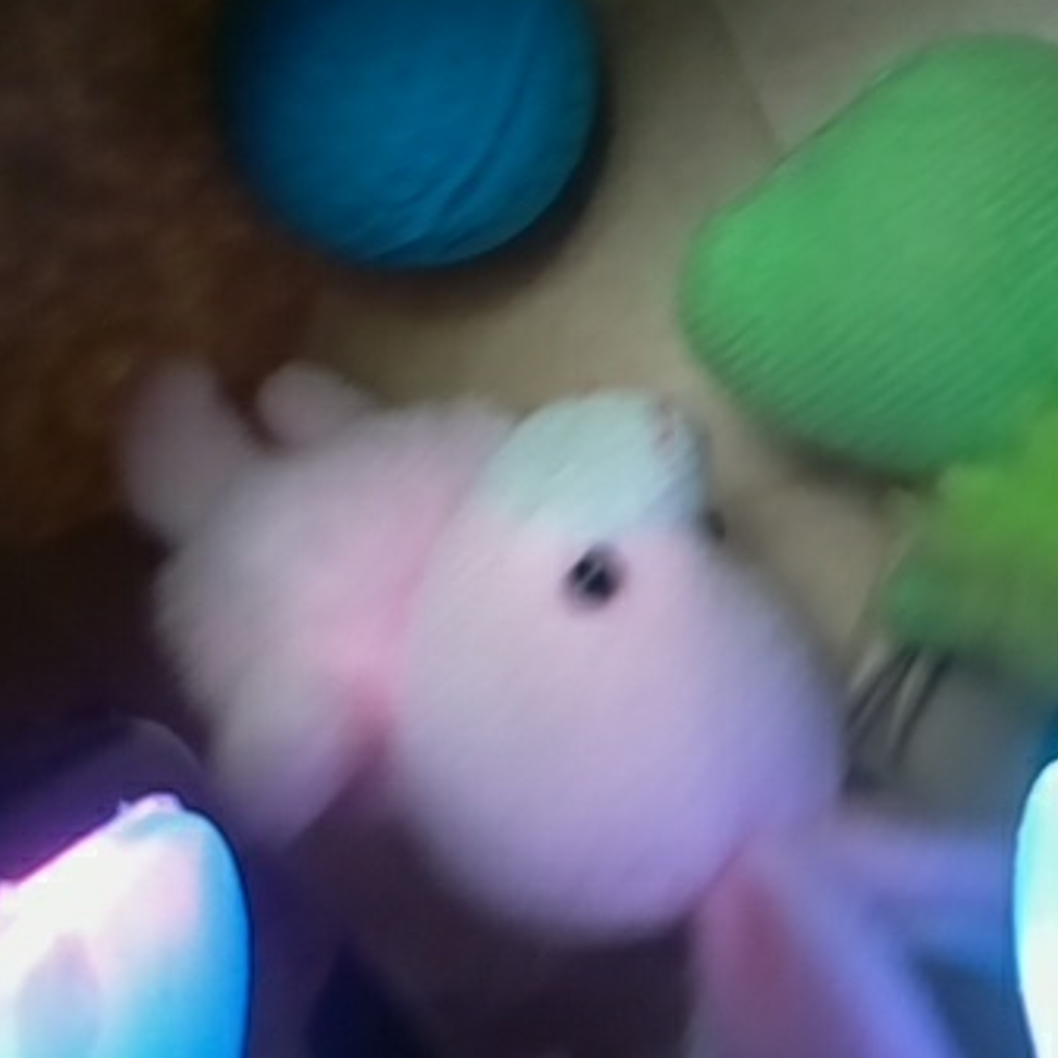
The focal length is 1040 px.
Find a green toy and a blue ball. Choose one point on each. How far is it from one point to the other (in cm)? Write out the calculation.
Green toy: at (927, 249), depth: about 7.2 cm
Blue ball: at (409, 70), depth: about 9.9 cm
Gap in the image plane: about 4.6 cm
Depth gap = 9.9 - 7.2 = 2.7 cm
Straight-line distance = sqrt(gap in the image plane^2 + depth gap^2) = sqrt(4.6^2 + 2.7^2) = 5.3 cm
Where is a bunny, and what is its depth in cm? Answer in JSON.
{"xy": [532, 720], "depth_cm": 7.6}
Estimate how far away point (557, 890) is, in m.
0.08
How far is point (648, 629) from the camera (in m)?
0.07
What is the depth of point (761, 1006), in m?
0.07
